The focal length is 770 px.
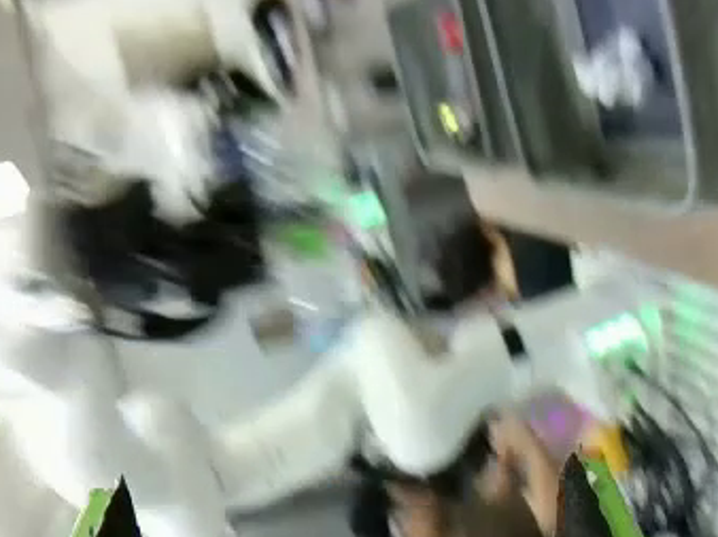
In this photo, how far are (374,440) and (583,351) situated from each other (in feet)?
0.995

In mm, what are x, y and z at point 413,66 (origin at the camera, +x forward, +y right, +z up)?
(1042, 75, 277)

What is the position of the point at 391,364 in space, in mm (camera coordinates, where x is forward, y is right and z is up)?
(972, 42, -120)

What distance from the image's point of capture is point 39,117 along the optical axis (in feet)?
18.159

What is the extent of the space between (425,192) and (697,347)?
1665mm

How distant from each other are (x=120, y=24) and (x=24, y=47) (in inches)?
30.91

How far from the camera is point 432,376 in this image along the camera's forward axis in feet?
3.128

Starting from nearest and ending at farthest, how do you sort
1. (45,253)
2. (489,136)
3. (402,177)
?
(45,253) → (489,136) → (402,177)

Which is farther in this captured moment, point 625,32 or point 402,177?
point 402,177

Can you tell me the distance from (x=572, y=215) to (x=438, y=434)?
12.63 inches

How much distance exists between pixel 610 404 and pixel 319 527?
13.508 feet

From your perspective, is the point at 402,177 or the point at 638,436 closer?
the point at 638,436

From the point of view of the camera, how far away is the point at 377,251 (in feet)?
8.386

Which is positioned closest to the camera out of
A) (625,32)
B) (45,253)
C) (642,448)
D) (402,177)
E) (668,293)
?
(45,253)

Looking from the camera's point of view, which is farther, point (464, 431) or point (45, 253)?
point (464, 431)

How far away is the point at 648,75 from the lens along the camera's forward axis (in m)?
0.579

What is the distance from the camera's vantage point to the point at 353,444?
103.2 centimetres

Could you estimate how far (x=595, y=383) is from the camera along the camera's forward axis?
102.6 cm

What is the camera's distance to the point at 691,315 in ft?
2.938

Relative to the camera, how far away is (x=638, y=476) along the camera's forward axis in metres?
1.076

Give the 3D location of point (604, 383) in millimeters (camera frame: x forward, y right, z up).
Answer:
(1025, 338, -156)

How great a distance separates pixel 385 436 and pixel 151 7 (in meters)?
5.261

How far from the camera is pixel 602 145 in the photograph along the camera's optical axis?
712 millimetres
